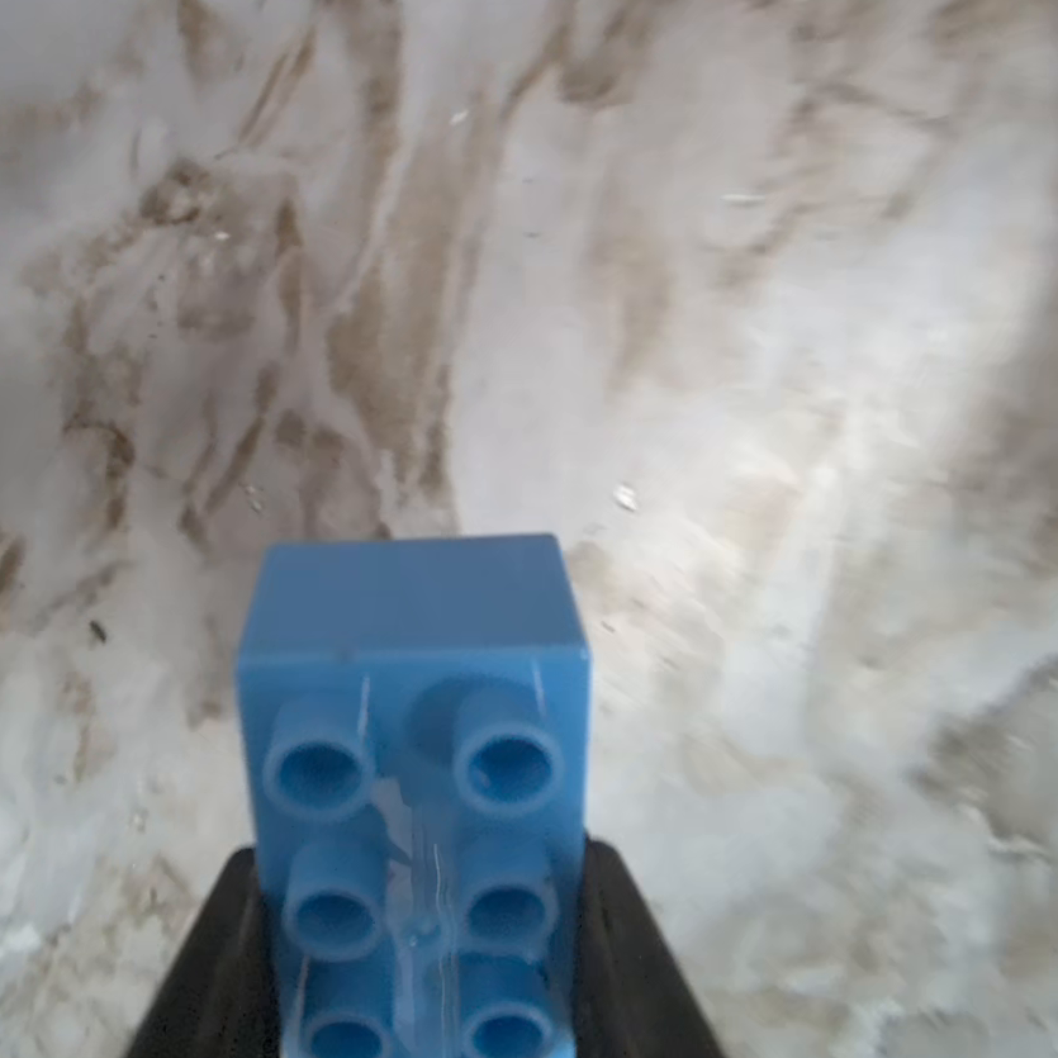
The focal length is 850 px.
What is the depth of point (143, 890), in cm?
16.0
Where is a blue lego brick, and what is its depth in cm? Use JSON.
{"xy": [411, 654], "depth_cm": 7.4}
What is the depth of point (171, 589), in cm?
14.2
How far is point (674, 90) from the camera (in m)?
0.119
